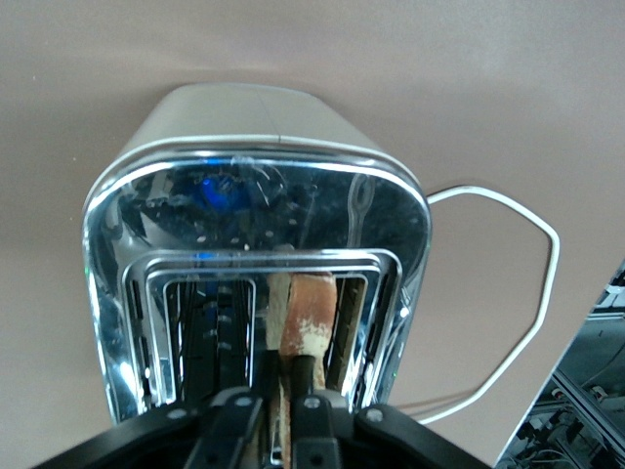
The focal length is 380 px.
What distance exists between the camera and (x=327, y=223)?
15.5 centimetres

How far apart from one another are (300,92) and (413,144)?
0.116 meters

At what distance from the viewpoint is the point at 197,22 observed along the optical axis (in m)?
0.264

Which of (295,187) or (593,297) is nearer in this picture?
(295,187)

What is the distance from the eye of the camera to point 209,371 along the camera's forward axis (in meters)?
0.182

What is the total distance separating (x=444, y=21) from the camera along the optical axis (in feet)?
0.981

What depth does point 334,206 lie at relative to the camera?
15.2cm

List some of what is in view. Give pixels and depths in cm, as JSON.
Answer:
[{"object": "bread", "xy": [311, 316], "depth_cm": 15.4}]

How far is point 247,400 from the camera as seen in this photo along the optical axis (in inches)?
4.60

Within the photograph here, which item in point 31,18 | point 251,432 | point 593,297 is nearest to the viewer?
point 251,432

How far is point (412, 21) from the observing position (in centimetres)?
29.4

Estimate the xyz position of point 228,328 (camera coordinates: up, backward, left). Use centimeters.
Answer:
(-4.2, -17.2, 4.0)

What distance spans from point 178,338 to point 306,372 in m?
0.066

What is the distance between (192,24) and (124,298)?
8.13 inches

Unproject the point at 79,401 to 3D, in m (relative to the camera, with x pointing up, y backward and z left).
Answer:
(-0.180, -0.408, 0.257)

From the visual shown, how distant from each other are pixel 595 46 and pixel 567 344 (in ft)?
1.356

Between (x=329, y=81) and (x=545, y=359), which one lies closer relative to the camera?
(x=329, y=81)

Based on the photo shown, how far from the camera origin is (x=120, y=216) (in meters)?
0.135
